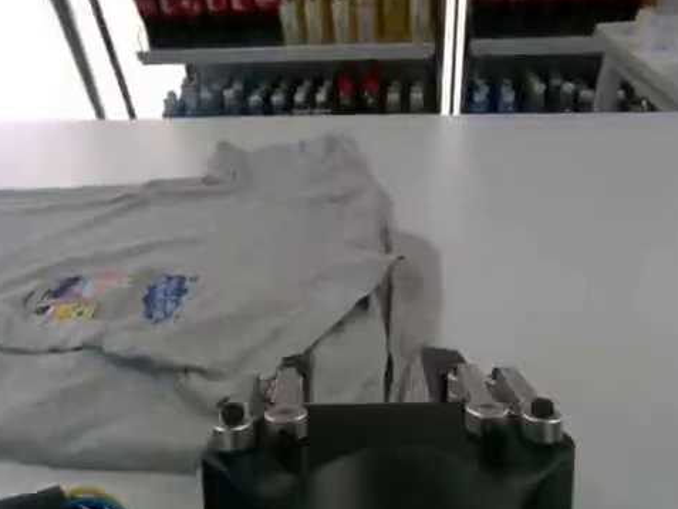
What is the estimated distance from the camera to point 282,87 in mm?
1546

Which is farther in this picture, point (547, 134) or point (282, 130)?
point (282, 130)

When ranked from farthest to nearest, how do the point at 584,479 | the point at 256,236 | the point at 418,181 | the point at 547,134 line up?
the point at 547,134
the point at 418,181
the point at 256,236
the point at 584,479

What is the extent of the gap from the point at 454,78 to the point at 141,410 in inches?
46.37

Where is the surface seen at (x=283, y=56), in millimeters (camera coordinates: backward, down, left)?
(-1377, -572, 159)

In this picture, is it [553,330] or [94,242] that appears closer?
[553,330]

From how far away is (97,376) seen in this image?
0.332m

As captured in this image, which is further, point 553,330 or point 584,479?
point 553,330

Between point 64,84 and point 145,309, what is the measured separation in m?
2.378

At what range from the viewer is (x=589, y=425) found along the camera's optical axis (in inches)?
10.41

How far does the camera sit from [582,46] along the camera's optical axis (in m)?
1.214

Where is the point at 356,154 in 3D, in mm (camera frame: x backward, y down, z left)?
(-584, -123, -22)

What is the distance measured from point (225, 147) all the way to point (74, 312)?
311mm

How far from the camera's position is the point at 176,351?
32.9 cm

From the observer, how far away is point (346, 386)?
0.300 m

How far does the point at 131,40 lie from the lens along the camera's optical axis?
207.1 centimetres

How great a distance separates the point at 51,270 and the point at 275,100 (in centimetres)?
114.8

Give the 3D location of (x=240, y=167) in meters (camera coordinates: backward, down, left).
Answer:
(-0.585, -0.107, 0.119)

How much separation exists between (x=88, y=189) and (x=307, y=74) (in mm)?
1188

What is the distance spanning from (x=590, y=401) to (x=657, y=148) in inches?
16.19

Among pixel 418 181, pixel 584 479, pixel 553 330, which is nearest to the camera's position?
pixel 584 479

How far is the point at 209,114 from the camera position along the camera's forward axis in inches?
59.87

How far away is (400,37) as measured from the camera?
131.5 centimetres
